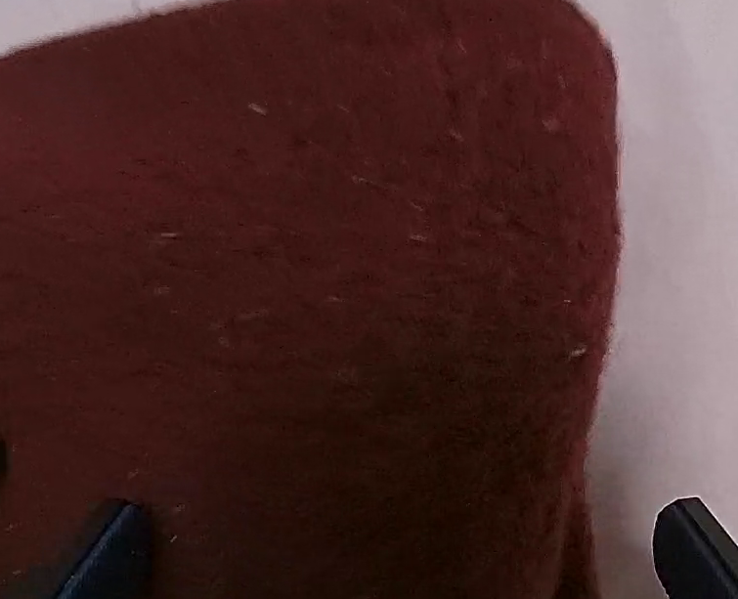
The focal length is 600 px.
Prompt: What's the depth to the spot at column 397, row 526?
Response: About 106 mm

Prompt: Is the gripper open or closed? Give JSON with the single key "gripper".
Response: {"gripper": "open"}

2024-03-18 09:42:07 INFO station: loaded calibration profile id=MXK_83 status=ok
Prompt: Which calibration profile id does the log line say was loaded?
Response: MXK_83

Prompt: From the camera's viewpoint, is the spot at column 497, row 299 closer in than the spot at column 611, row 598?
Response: Yep

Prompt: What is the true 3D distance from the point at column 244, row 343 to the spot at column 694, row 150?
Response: About 134 mm

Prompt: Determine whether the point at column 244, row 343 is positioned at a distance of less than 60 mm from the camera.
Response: Nope

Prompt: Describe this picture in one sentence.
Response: A close-up of a dark red, fuzzy cloth-like item with pale flecks of lint lies on a whitish surface, with two dark gripper fingertips at the bottom edge.

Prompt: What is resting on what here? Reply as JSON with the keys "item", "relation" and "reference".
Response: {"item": "dark red fuzzy cloth-like item", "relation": "on", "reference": "whitish surface"}

